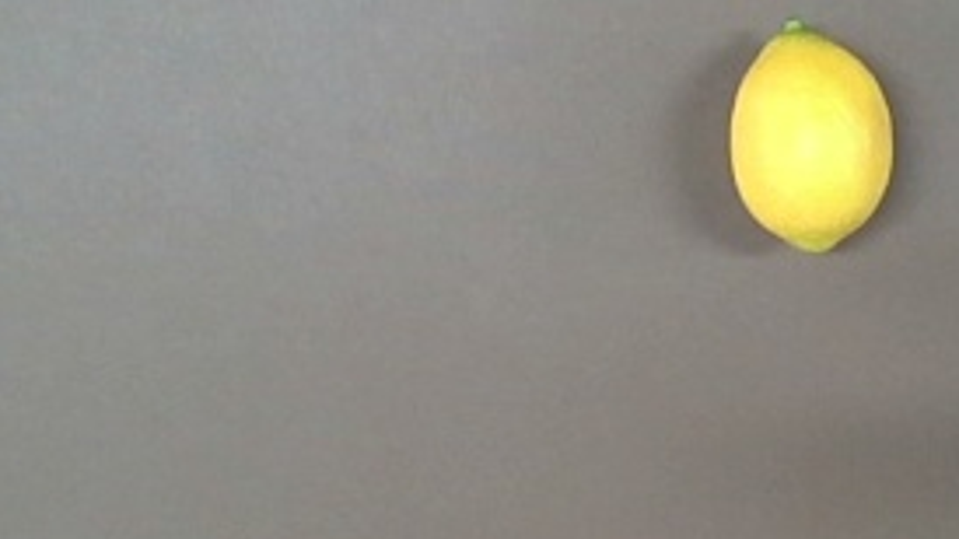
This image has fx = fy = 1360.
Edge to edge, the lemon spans 6.9 centimeters.
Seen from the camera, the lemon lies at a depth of 52.8 centimeters.
